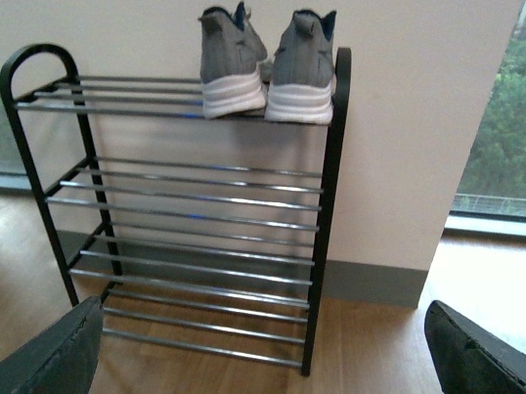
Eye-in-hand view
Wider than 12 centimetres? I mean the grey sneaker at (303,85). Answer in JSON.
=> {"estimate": false}
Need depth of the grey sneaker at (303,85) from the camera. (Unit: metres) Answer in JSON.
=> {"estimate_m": 0.448}
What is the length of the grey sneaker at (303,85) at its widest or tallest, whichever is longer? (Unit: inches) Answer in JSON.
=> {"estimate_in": 4.7}
